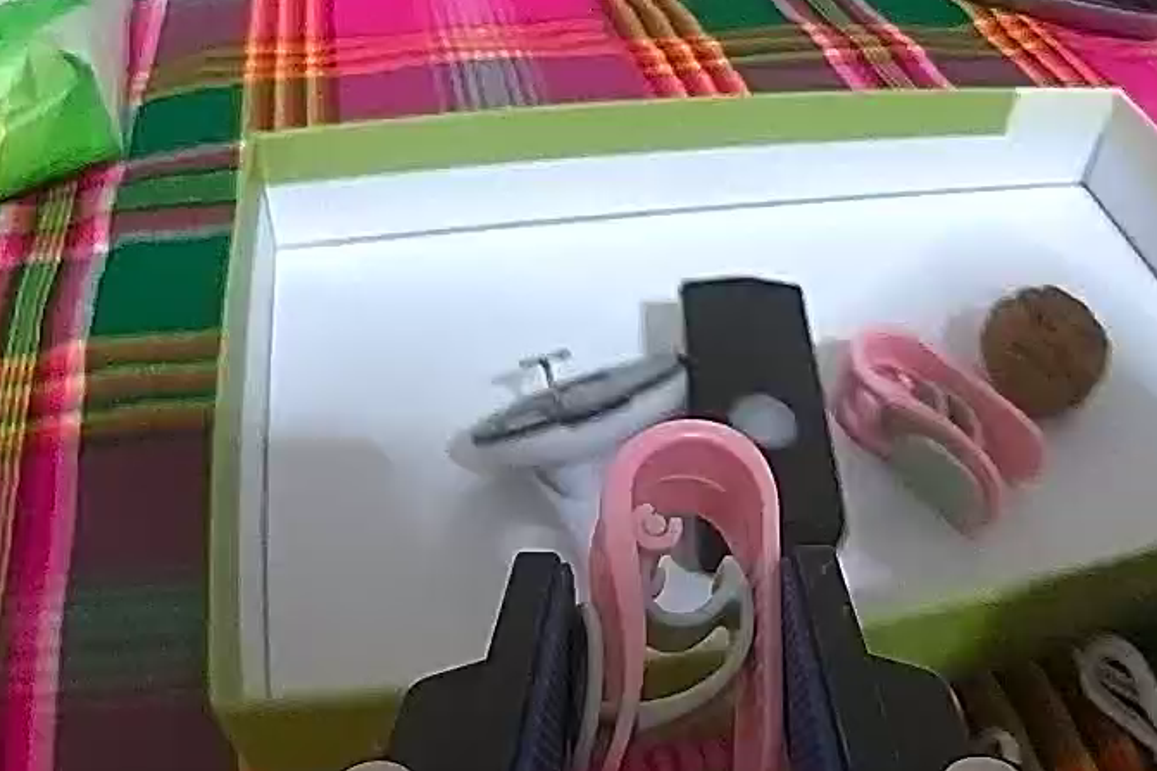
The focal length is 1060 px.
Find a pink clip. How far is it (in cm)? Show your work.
Location: (906, 404)
Edges: (847, 348), (1009, 486)
Size in the image = √((1009 - 847)² + (486 - 348)²) = 213 px
True size ≈ 4.5 cm
Depth = focal length · true size / size in the image = 1060 · 4.5 / 213 = 22.4 cm
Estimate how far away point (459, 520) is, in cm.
20.5
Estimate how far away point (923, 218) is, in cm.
29.1
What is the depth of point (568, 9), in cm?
37.8
